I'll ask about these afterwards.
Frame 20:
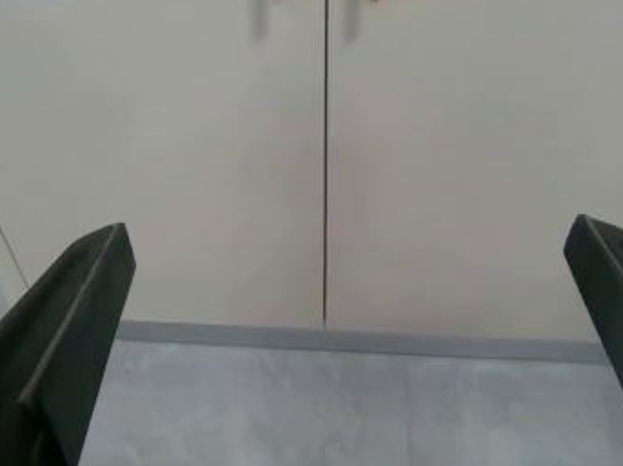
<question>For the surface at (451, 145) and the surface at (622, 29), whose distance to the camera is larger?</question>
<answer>The surface at (451, 145)</answer>
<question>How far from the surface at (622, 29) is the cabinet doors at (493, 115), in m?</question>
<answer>0.128m</answer>
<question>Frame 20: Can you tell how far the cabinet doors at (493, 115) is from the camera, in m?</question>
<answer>0.585m</answer>
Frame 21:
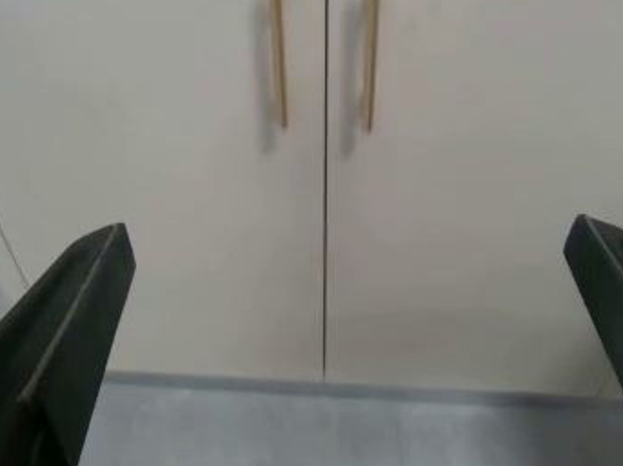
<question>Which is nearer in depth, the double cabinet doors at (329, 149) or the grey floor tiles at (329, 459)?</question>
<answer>The double cabinet doors</answer>
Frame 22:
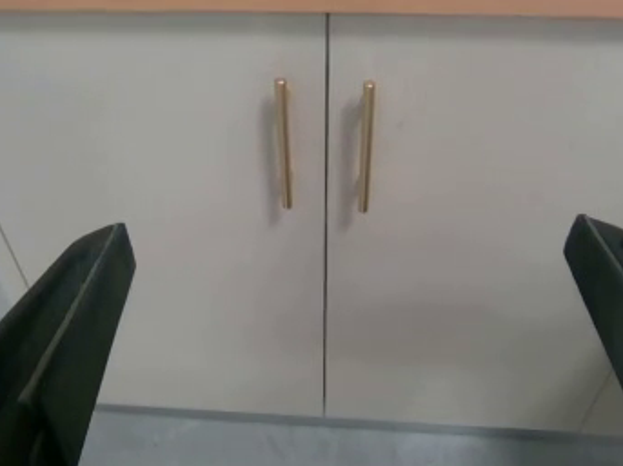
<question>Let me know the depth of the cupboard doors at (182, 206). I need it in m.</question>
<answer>0.679m</answer>
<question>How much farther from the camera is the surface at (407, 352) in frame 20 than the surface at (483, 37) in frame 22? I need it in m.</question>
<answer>0.360m</answer>
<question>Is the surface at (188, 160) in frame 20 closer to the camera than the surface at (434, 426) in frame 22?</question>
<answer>Yes</answer>
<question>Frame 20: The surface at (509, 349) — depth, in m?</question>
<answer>0.867m</answer>
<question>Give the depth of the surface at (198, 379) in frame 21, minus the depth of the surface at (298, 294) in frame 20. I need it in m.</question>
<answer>0.202m</answer>
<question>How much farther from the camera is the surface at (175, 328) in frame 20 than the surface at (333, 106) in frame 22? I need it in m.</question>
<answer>0.304m</answer>
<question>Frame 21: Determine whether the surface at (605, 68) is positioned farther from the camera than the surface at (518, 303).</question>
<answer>No</answer>
